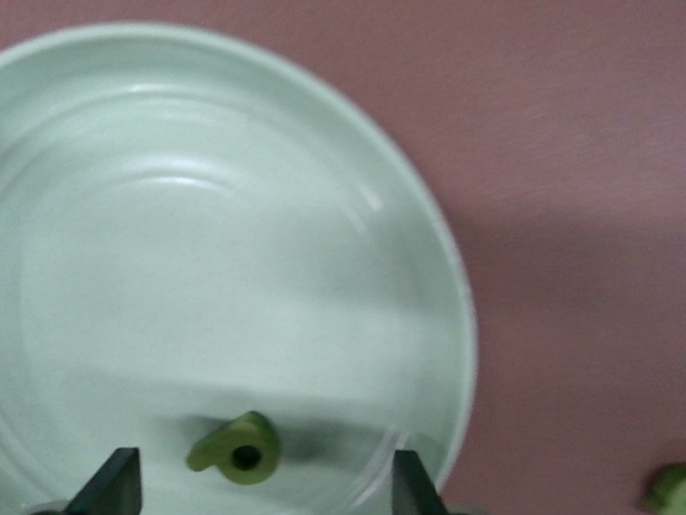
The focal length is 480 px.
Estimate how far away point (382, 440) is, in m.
0.17
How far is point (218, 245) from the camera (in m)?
0.16
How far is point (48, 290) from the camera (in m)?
0.17
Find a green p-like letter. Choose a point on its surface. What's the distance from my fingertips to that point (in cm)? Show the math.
Where the fingertips would meet: pixel (265, 481), depth ≈ 16.4 cm
Green p-like letter: pixel (244, 449), depth ≈ 17.8 cm
Ahead = object depth - fingertip depth = 17.8 - 16.4 = 1.4 cm
Right of the fingertips ≈ -0.9 cm
Down from the fingertips ≈ -0.7 cm
Straight-line distance = √(ahead² + right² + down²) = √(1.4² + (-0.9)² + (-0.7)²) = 1.8 cm
